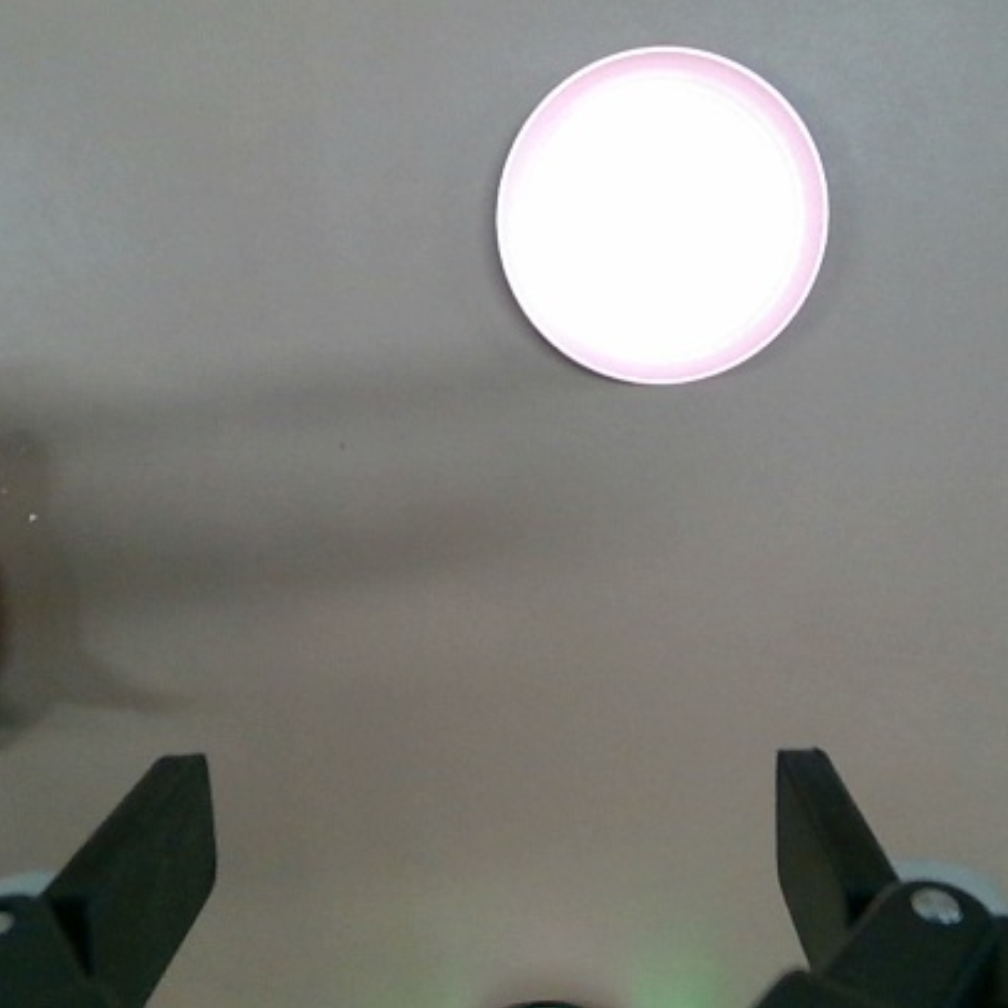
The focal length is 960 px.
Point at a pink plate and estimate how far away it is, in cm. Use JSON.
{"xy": [664, 186], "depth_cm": 57.9}
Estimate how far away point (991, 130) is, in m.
0.575
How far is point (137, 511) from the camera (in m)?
0.630
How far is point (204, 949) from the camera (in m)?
0.691
